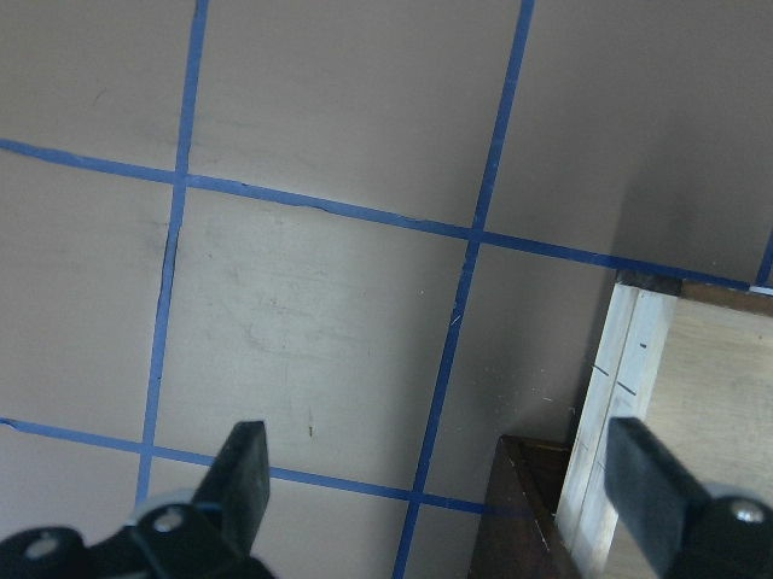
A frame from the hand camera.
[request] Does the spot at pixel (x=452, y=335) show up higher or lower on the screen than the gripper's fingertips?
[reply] In the 2D image, the spot at pixel (x=452, y=335) appears higher than the gripper's fingertips.
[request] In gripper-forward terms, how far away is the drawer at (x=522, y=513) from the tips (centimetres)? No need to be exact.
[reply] The drawer at (x=522, y=513): 21 centimetres.
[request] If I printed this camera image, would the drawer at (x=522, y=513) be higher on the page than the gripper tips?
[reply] No.
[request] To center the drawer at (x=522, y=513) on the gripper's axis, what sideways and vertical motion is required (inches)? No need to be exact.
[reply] It's 3 inches right and 6 inches down.
